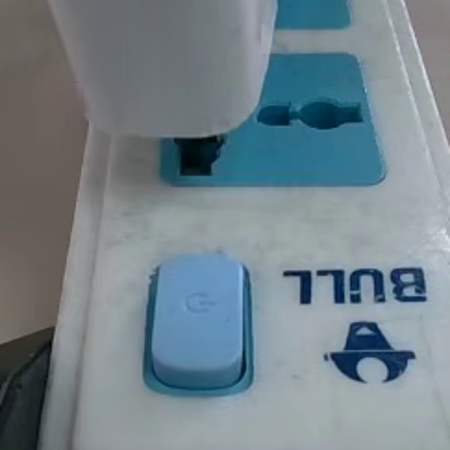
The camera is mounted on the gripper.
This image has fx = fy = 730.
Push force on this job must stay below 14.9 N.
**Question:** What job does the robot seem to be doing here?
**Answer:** It seems to be working at a power strip, perhaps pressing its button or handling something at its outlets.

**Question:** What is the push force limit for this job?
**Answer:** The push force must stay below 14.9 N.

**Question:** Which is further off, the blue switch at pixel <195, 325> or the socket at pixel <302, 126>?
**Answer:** the socket

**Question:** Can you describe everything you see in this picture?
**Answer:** A white power strip with blue socket panels runs up the picture, with a light blue power button near the bottom and an upside-down dark blue logo beside it. A smooth white rounded object reaches in from the top and covers part of a socket panel. The surface behind the strip is a plain brownish-grey.

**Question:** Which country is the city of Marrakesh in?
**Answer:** Marrakesh is in Morocco.

